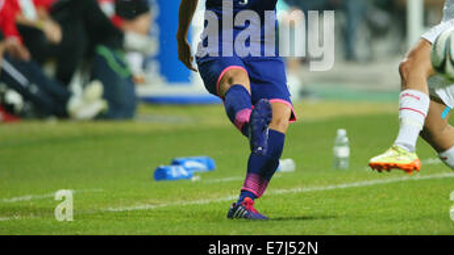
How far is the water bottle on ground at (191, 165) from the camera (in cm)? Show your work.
Opposite edges: (171, 164), (216, 164)
Real span ≈ 36.6 cm
Apparent span = 216 - 171 = 45 px
Focal length ≈ 1240 px
Distance = focal length * real span / apparent span = 1240 * 36.6 / 45 = 1008.5 cm
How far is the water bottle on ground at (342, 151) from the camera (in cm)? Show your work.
Opposite edges: (341, 128), (341, 169)
Real span ≈ 33.1 cm
Apparent span = 169 - 128 = 41 px
Distance = focal length * real span / apparent span = 1240 * 33.1 / 41 = 1001.1 cm
